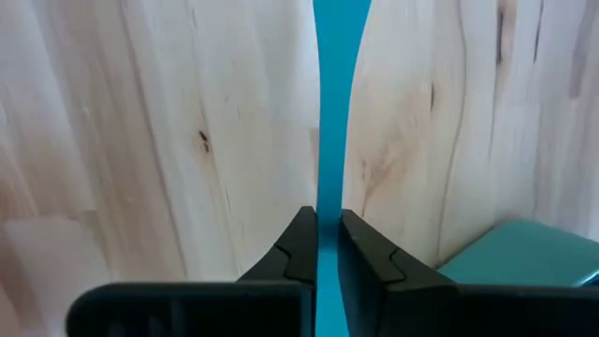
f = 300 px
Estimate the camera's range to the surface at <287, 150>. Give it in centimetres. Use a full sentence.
The surface at <287, 150> lies at roughly 15.5 cm from the camera.

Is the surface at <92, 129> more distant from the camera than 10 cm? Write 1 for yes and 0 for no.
1

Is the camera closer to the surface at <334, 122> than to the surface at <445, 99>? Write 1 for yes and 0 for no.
1

